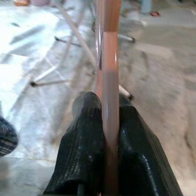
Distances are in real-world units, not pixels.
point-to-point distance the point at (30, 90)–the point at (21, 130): 26.7 centimetres.
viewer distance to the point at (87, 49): 83.4 centimetres.
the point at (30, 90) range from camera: 102.3 centimetres.
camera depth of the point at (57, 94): 99.7 centimetres.
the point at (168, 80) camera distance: 102.8 centimetres.
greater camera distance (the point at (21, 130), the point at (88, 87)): The point at (88, 87).
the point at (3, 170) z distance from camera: 75.4 centimetres.
